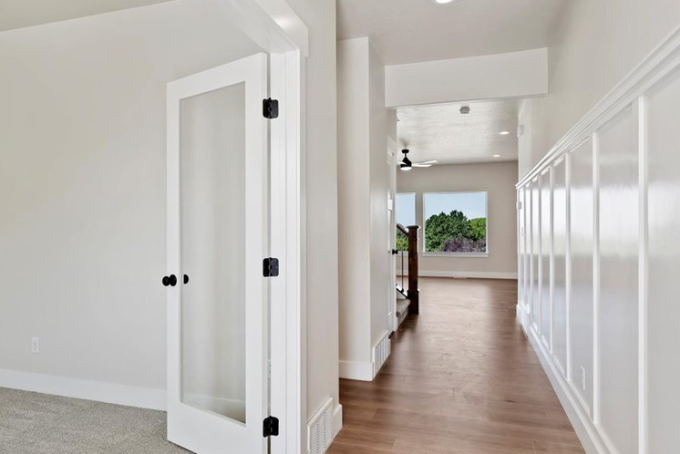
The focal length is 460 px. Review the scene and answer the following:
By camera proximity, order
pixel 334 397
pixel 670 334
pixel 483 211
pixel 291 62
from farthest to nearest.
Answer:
pixel 483 211 > pixel 334 397 > pixel 291 62 > pixel 670 334

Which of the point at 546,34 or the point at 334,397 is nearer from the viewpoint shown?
the point at 334,397

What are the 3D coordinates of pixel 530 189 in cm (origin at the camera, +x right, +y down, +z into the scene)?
(200, -40, 504)

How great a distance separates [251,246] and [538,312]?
343 centimetres

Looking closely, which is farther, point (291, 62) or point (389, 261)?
point (389, 261)

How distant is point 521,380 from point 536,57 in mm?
2801

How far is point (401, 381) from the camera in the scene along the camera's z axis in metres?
3.73

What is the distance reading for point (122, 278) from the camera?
10.2 feet

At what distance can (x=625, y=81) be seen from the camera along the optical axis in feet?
6.02

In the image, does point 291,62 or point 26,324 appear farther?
point 26,324

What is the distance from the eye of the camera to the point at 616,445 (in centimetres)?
209

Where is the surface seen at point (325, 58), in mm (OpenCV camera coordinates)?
(-85, -952, 2616)

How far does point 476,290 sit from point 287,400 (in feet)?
25.2

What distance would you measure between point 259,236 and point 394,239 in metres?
3.75

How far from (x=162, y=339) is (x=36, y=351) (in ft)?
3.54

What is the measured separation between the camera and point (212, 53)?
2963 millimetres

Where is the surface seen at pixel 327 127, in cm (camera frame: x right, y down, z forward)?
(-8, -57, 262)

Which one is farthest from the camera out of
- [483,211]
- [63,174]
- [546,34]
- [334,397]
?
[483,211]

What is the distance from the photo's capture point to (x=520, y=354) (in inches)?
178

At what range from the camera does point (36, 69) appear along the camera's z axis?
3307mm

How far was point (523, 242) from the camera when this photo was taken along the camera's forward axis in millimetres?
5761

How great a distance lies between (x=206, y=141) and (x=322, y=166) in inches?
25.3

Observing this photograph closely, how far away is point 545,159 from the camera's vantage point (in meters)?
3.84
